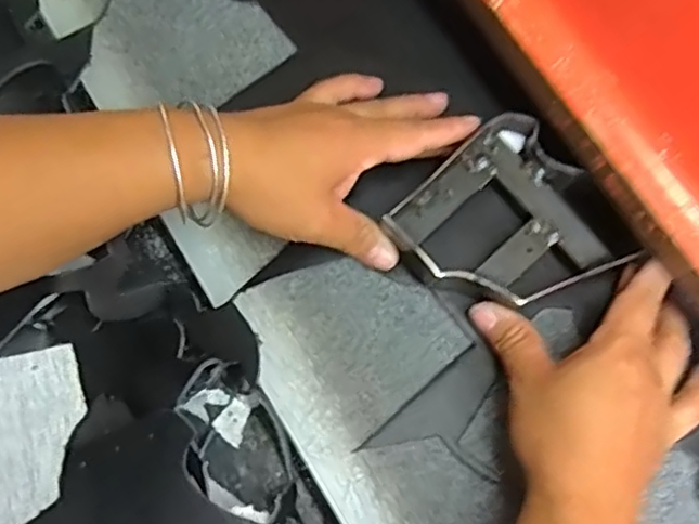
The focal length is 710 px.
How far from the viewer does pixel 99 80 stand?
0.431 meters

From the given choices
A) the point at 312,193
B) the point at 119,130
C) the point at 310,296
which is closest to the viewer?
the point at 119,130

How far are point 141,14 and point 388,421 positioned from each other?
0.292 metres

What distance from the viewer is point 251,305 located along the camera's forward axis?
396 millimetres

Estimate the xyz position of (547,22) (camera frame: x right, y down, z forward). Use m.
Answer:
(0.108, -0.130, 0.384)

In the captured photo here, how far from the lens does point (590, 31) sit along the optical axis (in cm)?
37.6

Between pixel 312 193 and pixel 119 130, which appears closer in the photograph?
pixel 119 130

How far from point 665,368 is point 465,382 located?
10.6 cm

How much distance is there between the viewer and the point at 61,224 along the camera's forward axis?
32.5 cm

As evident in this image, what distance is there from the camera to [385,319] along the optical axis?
1.325 feet

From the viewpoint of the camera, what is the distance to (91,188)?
1.067ft

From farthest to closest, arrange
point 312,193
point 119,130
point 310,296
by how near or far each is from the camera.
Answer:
point 310,296, point 312,193, point 119,130

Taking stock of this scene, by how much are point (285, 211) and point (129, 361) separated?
13.8 cm

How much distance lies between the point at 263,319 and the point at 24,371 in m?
0.132

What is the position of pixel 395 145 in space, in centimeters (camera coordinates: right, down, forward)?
(2.4, -6.3, 38.0)

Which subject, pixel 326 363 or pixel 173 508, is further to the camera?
pixel 326 363

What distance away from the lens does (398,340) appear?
40.0 centimetres

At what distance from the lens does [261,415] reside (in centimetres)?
41.6

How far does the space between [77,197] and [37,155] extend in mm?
25

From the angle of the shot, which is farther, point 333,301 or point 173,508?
point 333,301

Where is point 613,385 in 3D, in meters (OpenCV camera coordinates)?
(0.127, 0.059, 0.339)

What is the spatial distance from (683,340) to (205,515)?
0.881ft

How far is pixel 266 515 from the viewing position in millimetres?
373
